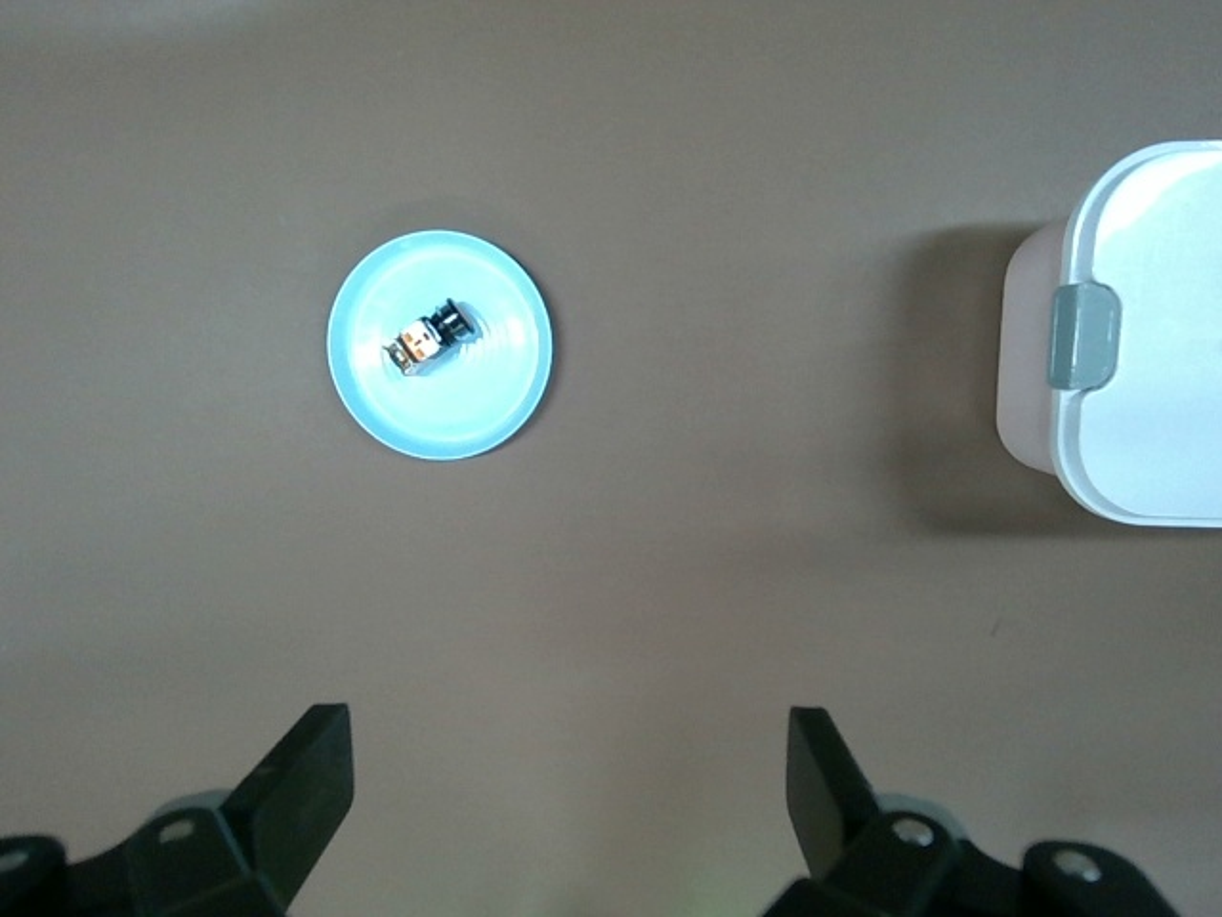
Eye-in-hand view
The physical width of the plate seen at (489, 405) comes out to 0.185 meters.
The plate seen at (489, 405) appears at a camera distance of 0.615 meters.
